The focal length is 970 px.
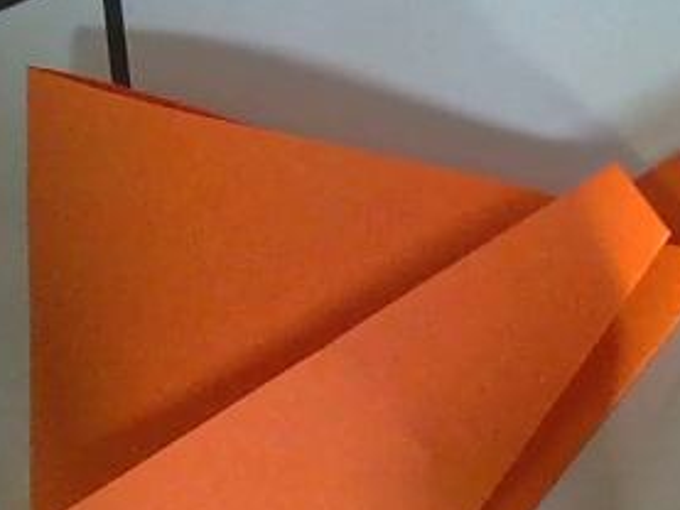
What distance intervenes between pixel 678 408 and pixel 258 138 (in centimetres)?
5.0

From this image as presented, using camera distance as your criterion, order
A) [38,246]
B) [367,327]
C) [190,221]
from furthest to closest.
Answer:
[38,246] > [190,221] > [367,327]

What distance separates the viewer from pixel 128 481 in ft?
0.362

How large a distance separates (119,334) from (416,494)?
0.166 ft

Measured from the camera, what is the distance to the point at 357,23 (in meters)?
0.096

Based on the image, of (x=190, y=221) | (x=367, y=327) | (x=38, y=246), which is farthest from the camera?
(x=38, y=246)

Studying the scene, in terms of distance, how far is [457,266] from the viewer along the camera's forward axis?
8.1 centimetres

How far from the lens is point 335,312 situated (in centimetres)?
9.7

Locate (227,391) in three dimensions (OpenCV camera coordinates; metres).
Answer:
(-0.012, 0.015, 0.110)

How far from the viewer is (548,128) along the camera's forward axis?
81mm

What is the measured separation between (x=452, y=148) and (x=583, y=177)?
0.014 m

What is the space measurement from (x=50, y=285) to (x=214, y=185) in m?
0.036

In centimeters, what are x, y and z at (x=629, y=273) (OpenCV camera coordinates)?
(2.2, 0.1, 7.3)

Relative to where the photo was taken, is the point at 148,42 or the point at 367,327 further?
the point at 148,42

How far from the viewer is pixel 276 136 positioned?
0.100 m

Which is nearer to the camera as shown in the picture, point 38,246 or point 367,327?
point 367,327

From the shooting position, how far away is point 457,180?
85mm

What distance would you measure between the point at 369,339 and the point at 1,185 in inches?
3.24

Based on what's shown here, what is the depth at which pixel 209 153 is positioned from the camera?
4.22 inches

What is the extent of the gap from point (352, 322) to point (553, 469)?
0.082 ft

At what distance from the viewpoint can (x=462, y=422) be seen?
0.270ft

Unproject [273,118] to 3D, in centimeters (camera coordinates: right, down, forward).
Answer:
(-0.7, -1.4, 10.6)

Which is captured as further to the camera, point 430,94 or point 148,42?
point 148,42
